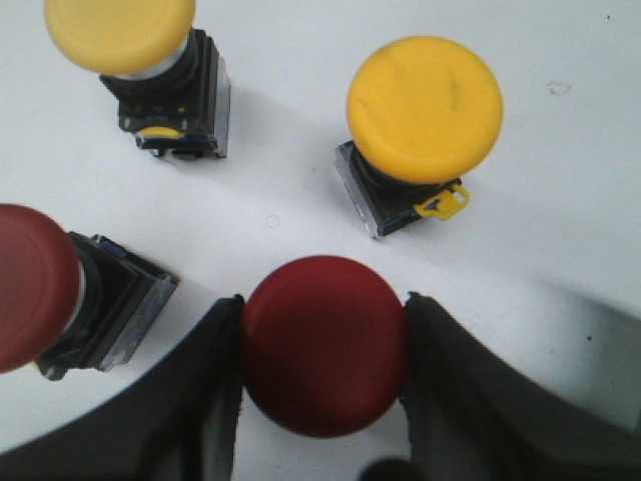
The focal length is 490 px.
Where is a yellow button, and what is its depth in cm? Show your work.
Position in the image: (426, 104)
Edge pixels: (348, 109), (502, 109)
Size in the image = 502 - 348 = 154 px
Actual size ~ 3.8 cm
Depth = focal length * actual size / size in the image = 490 * 3.8 / 154 = 12.1 cm
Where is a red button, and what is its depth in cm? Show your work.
Position in the image: (326, 325)
Edge pixels: (322, 256), (327, 436)
Size in the image = sqrt((327 - 322)**2 + (436 - 256)**2) = 180 px
Actual size ~ 3.9 cm
Depth = focal length * actual size / size in the image = 490 * 3.9 / 180 = 10.6 cm
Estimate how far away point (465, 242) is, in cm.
18.8
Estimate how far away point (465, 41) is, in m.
0.209
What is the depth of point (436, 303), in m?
0.114
